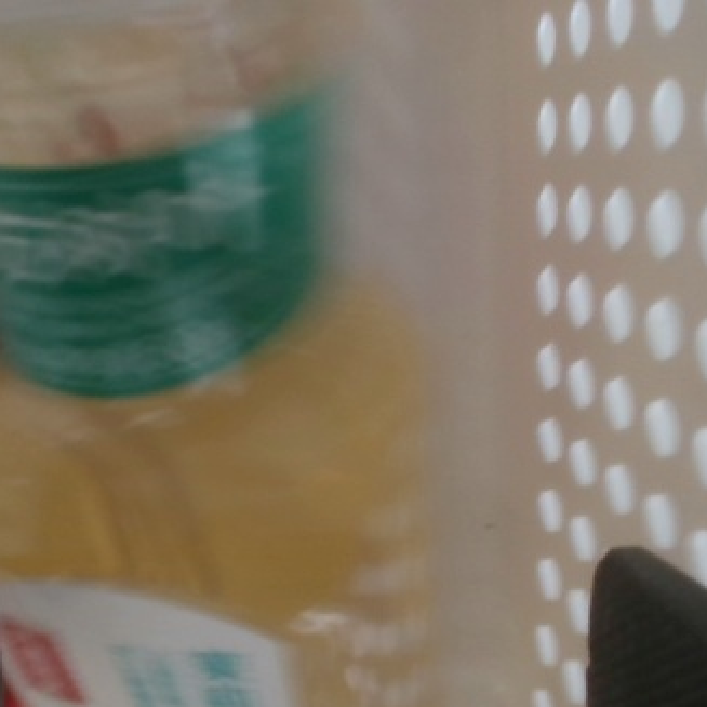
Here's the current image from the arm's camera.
**Left or right: which way must the jaws travel to line up with the tea bottle located at (204, 411)? Answer in a sentence.**
Pretty sure it's left.

**In the approach direction, what's the distance between the fingertips and the tea bottle located at (204, 411)? Answer in a sentence.**
It's 7.4 centimetres.

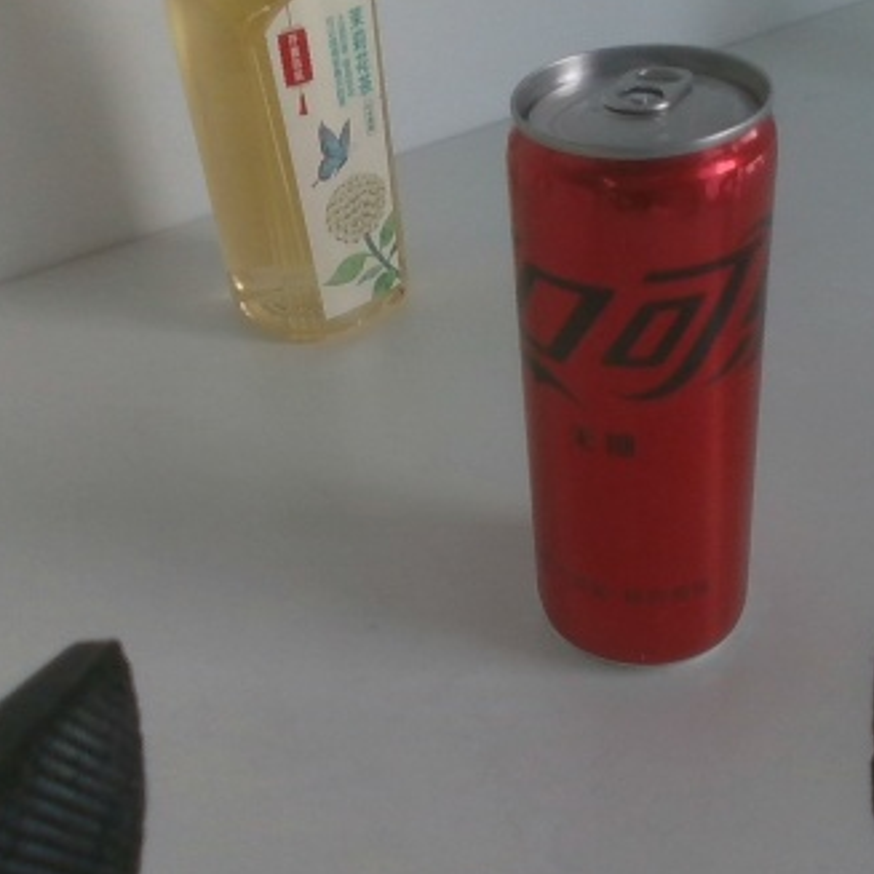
**Left or right: which way must the jaws travel to line up with the tea bottle? Answer in a sentence.**
Pretty sure it's left.

**In the approach direction, what's the distance between the fingertips and the tea bottle? Answer in a sentence.**
It's 32.2 centimetres.

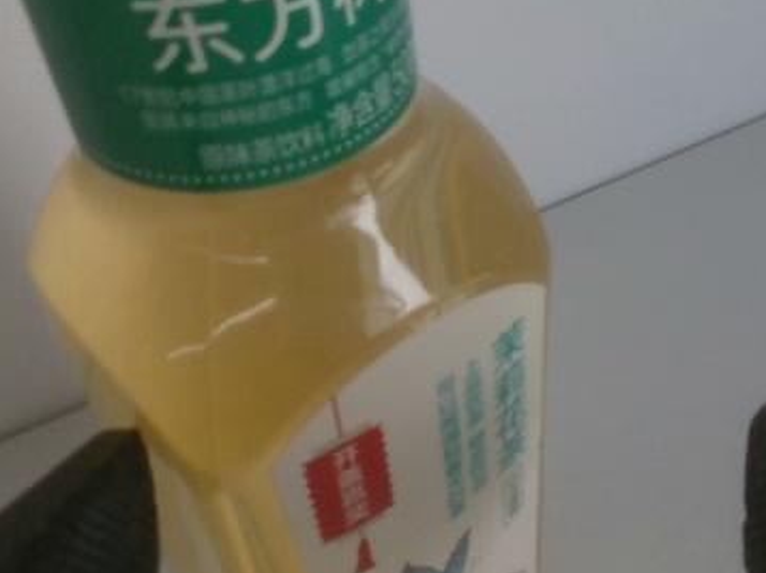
**Left or right: which way must the jaws travel to line up with the tea bottle located at (303, 301)? Answer in a sentence.**
Pretty sure it's left.

